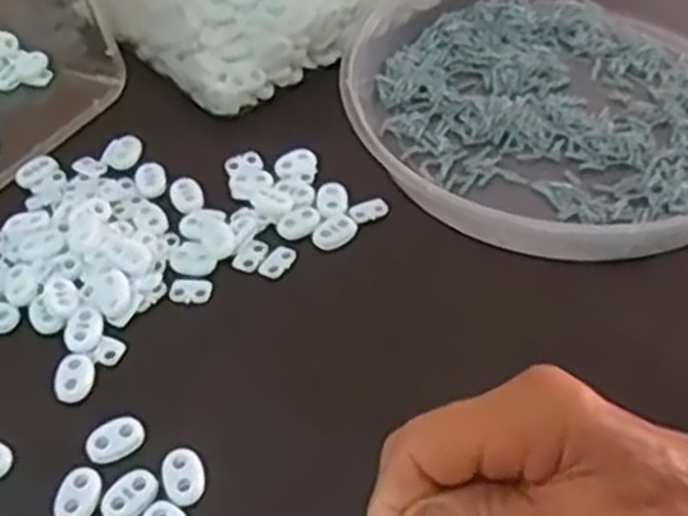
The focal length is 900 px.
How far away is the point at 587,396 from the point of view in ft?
0.859

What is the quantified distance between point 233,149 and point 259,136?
0.64 inches

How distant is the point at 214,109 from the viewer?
50.0 centimetres

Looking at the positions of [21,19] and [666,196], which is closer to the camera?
[666,196]

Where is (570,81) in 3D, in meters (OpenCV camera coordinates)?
(0.128, -0.100, 0.504)

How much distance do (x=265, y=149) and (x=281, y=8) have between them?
85 mm

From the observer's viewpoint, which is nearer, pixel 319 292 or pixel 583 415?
pixel 583 415

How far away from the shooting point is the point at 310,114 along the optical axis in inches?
19.72

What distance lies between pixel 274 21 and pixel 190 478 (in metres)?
0.266

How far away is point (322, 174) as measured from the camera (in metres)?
0.467

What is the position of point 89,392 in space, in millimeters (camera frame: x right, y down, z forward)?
(-108, 57, 387)

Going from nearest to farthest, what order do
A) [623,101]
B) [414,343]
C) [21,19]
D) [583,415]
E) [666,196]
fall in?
[583,415]
[414,343]
[666,196]
[623,101]
[21,19]

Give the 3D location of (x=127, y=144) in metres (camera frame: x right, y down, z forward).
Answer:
(-0.117, -0.062, 0.486)

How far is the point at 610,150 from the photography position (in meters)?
0.463

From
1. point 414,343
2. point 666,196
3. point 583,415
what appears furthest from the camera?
point 666,196

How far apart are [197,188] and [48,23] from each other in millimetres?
186

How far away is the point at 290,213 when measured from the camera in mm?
445

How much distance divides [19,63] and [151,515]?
0.308 m

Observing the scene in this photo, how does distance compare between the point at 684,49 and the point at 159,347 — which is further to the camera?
the point at 684,49

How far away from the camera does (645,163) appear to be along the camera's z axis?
1.494ft

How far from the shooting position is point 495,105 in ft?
1.612

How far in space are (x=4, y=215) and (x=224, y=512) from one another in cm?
20.7

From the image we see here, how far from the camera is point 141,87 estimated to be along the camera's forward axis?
0.525 meters
